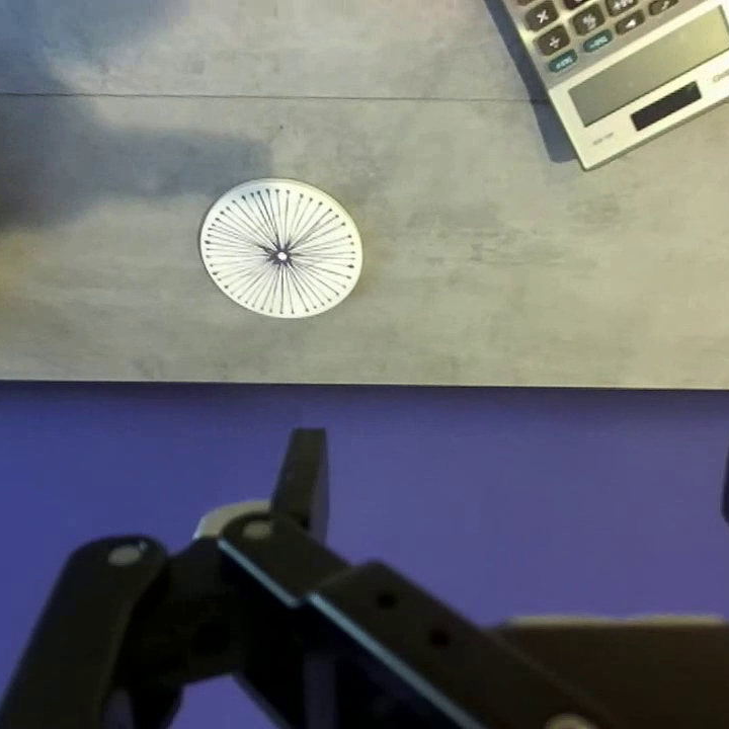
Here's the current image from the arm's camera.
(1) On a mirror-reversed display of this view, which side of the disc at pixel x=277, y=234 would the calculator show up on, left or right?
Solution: Left.
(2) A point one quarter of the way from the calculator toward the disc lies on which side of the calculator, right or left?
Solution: Left.
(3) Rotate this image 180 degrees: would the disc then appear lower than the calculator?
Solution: No.
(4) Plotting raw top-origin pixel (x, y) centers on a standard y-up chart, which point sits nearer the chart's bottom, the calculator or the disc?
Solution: The calculator.
